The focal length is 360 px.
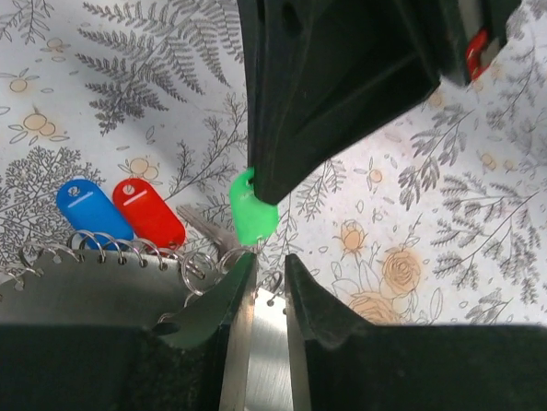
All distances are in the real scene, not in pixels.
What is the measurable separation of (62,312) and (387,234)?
7.34 inches

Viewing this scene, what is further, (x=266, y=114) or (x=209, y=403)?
(x=266, y=114)

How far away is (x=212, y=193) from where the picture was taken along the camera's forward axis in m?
0.21

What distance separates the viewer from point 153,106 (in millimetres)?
218

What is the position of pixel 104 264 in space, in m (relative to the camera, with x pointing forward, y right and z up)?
(0.171, -0.081, -0.028)

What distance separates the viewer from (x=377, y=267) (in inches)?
8.76

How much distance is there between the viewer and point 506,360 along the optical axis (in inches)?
1.26

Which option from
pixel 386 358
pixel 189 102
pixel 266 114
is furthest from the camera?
pixel 189 102

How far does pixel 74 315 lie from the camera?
16.4 cm

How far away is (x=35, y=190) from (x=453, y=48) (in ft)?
0.66

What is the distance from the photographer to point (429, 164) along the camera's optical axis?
256mm

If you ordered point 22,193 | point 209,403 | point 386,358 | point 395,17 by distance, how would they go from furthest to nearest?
point 22,193
point 395,17
point 209,403
point 386,358

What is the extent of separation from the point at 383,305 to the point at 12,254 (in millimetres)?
204

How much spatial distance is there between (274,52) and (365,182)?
149 millimetres

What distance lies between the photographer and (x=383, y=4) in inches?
3.85

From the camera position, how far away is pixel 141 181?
20.1cm

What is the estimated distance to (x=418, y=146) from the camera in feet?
0.85

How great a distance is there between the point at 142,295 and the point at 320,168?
0.429 ft

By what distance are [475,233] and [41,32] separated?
30.7 centimetres

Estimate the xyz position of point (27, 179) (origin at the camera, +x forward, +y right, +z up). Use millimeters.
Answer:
(189, -130, 14)

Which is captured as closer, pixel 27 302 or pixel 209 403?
pixel 209 403

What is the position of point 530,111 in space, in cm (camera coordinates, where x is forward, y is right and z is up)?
(29.8, 21.7, 7.9)

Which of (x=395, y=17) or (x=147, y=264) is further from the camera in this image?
(x=147, y=264)
